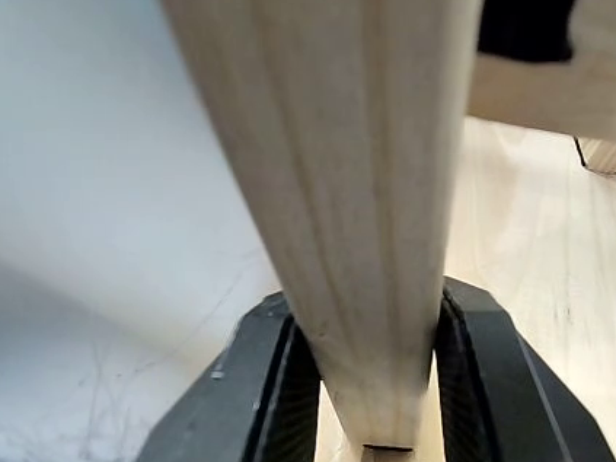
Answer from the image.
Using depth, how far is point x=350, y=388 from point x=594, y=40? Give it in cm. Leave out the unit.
6.8
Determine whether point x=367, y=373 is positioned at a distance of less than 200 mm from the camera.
Yes
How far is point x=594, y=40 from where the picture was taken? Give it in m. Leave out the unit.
0.045
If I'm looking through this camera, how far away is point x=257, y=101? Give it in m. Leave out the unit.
0.048
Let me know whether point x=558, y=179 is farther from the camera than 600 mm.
No
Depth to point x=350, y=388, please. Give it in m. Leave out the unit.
0.085
